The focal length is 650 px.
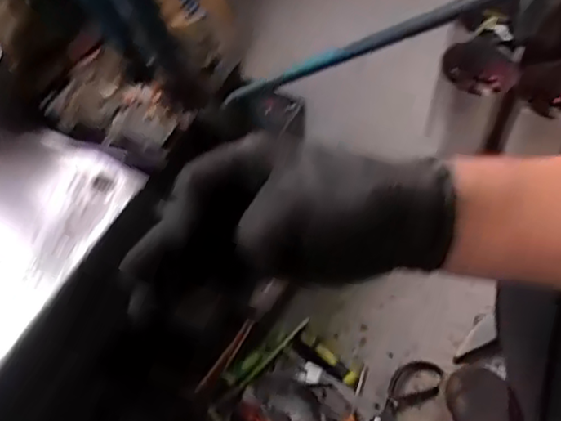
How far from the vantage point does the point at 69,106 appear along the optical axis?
2.304 feet

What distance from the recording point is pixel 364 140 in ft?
4.041

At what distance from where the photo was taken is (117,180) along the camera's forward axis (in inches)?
21.83

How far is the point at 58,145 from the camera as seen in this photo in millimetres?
570

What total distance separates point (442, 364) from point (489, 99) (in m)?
0.419

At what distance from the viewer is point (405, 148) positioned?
1247 millimetres

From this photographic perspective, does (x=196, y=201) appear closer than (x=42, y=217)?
Yes

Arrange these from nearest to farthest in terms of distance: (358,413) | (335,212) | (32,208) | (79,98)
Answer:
(335,212), (32,208), (79,98), (358,413)

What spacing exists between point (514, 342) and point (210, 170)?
0.289m

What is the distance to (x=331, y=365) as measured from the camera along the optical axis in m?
0.895

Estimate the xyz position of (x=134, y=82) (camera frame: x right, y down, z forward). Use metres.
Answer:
(-0.159, -0.139, 0.726)

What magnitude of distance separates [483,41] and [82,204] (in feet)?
2.332

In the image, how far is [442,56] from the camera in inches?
40.92

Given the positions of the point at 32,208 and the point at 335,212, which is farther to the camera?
the point at 32,208

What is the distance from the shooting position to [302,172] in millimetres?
340

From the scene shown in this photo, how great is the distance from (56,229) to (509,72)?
801mm

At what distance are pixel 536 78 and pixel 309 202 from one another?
0.876m

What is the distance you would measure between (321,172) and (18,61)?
52.7cm

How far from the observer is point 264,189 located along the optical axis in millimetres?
333

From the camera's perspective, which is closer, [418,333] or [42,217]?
[42,217]

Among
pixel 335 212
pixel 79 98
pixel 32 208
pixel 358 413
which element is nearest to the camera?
pixel 335 212

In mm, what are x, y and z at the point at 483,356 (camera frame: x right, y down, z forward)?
(281, 201, 871)

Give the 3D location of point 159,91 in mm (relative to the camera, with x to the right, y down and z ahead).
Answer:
(-128, -126, 703)
